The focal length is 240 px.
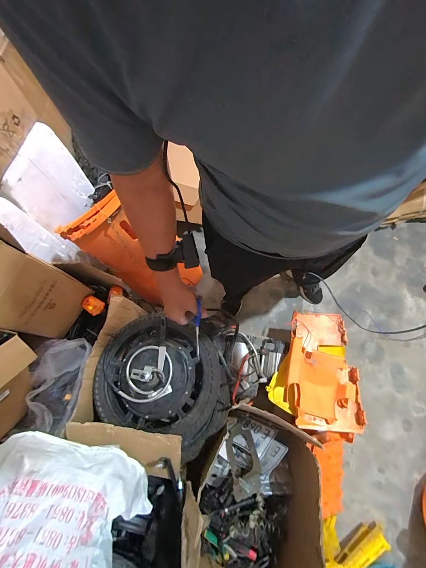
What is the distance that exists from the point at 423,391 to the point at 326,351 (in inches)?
24.90

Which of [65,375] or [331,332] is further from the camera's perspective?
[331,332]

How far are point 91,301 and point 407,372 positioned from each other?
1.43 meters

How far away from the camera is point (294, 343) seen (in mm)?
941

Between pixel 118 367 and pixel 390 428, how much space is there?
123.0 cm

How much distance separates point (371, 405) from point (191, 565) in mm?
983

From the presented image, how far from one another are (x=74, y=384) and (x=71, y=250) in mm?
528

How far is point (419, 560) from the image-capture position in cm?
95.7

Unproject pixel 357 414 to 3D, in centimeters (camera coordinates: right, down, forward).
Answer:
(50.6, 45.9, 84.9)

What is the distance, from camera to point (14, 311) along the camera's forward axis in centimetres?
59.8

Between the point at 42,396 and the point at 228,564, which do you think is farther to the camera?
the point at 228,564

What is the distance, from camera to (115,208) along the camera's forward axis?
0.70m

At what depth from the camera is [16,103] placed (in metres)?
0.68

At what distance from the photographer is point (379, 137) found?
209 millimetres

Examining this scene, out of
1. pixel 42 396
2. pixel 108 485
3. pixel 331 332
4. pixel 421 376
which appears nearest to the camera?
pixel 108 485

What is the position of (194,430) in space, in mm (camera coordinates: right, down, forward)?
(-51, 397, 653)

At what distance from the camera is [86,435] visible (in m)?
0.64

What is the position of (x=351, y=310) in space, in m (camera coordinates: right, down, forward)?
(0.717, 0.136, 1.256)

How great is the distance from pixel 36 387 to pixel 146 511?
1.465 ft

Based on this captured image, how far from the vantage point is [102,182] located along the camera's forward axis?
99.6 cm

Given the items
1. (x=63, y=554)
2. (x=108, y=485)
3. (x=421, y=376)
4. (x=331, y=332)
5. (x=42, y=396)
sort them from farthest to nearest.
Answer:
(x=421, y=376)
(x=331, y=332)
(x=42, y=396)
(x=108, y=485)
(x=63, y=554)

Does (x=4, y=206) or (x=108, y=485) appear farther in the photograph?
(x=4, y=206)

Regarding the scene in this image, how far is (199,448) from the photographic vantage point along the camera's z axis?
76.2 cm
